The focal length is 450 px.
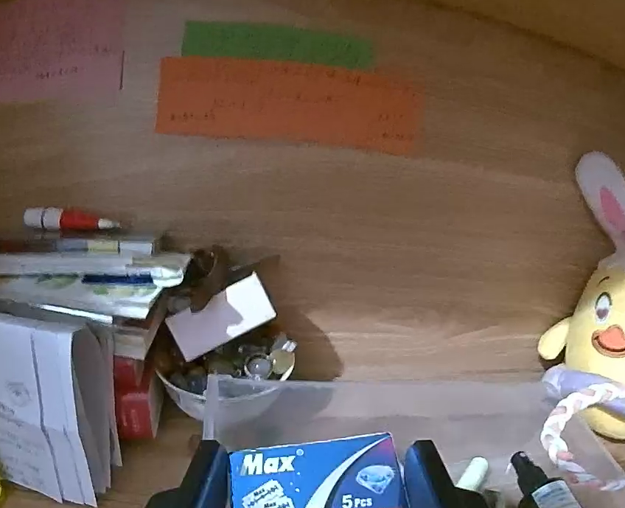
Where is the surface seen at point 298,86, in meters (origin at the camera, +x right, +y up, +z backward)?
(-0.011, 0.131, -0.337)

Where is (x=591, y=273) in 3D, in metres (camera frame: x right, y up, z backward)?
(0.307, -0.010, -0.434)

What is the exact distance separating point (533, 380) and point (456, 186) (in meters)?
0.241

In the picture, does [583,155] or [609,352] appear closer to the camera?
[609,352]

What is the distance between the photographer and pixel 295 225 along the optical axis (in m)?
0.374

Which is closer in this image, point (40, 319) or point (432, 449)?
point (432, 449)

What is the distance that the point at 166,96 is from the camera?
323 millimetres

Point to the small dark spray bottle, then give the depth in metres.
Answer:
(553, 505), 0.229 metres

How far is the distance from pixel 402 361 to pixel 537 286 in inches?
6.45

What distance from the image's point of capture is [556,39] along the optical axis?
0.326 metres

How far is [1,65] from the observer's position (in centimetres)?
28.4

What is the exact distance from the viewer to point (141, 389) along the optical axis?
11.24 inches

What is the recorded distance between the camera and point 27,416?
21.2cm

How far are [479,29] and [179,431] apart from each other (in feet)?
1.354

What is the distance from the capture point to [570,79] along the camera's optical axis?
1.176 feet

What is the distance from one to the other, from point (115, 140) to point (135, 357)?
0.172 meters

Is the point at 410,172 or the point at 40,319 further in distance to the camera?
the point at 410,172

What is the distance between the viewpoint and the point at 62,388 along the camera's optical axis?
0.205 m
